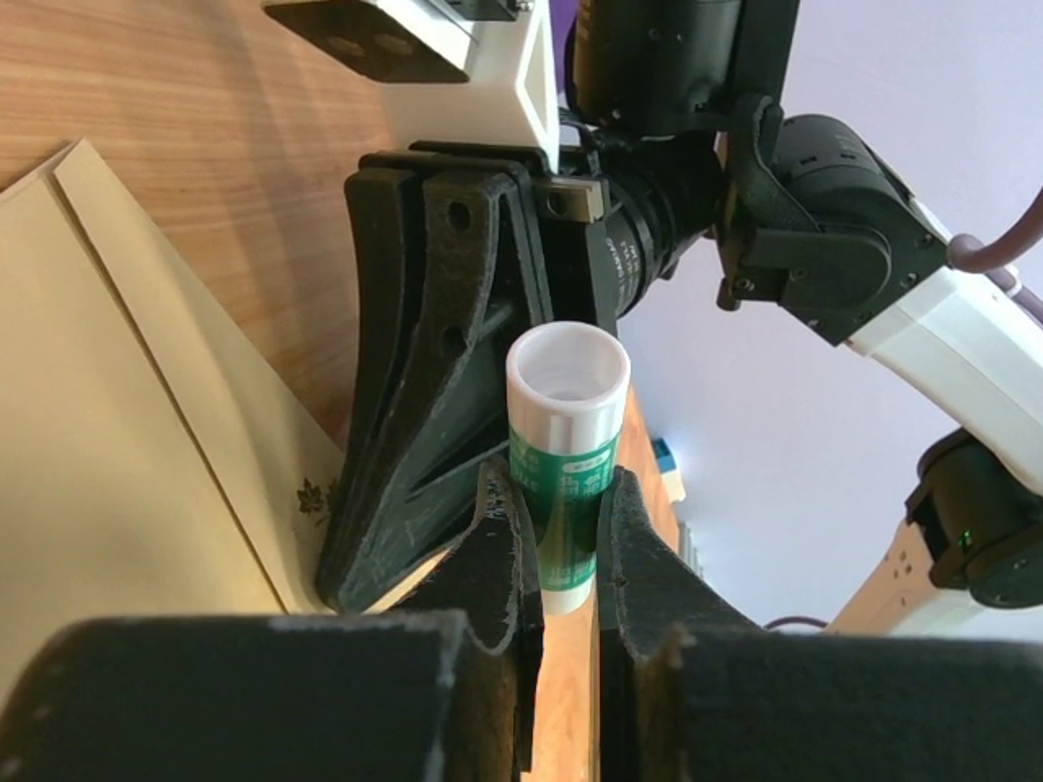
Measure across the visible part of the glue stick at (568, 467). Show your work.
Real size ~ 1.8 cm
Edge pixels: (510, 467), (613, 467)
Size in pixels = 613 - 510 = 103 px
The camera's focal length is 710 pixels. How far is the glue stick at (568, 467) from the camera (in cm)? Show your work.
Depth = focal length * real size / size in pixels = 710 * 1.8 / 103 = 12.4 cm
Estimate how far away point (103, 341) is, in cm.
15.6
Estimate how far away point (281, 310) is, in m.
0.220
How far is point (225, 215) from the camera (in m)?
0.206
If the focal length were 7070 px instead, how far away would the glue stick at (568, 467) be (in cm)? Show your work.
Depth = focal length * real size / size in pixels = 7070 * 1.8 / 103 = 123.6 cm
